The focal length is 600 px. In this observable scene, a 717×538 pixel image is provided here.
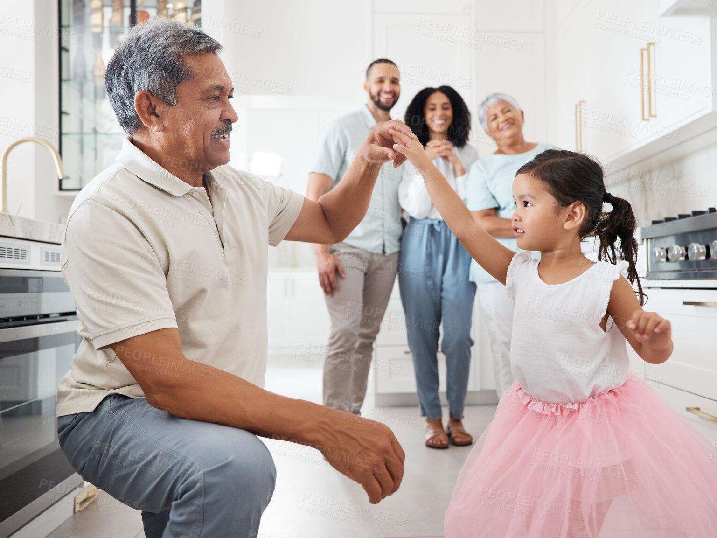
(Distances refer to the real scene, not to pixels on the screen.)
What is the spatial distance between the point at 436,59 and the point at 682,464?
2.85 m

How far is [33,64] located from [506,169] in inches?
93.5

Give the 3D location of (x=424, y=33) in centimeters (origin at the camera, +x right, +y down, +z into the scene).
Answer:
(38, -136, 346)

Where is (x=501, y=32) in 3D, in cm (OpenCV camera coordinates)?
(83, -137, 345)

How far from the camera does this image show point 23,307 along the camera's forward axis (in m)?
1.62

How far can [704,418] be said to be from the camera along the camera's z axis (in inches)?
68.1

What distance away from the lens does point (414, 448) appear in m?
2.51

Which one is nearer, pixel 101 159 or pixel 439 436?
pixel 439 436

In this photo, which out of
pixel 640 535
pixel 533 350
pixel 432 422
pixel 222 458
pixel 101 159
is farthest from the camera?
pixel 101 159

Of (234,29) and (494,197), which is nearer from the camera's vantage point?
(494,197)

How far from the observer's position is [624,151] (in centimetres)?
267

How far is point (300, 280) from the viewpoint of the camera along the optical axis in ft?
19.9

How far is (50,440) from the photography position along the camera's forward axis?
5.87ft

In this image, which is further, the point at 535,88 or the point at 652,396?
the point at 535,88

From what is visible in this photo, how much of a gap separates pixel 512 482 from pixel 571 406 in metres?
0.20

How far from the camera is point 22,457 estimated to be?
1614mm

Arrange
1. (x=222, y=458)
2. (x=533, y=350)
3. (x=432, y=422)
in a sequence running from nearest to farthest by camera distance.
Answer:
(x=222, y=458), (x=533, y=350), (x=432, y=422)

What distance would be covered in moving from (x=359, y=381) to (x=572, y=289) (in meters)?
1.37

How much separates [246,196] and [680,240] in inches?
55.8

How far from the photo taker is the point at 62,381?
3.54 feet

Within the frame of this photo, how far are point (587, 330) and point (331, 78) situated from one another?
14.3ft

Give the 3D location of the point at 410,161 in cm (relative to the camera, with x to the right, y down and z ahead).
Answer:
(12, -24, 134)

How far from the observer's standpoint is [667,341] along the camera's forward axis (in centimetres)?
108
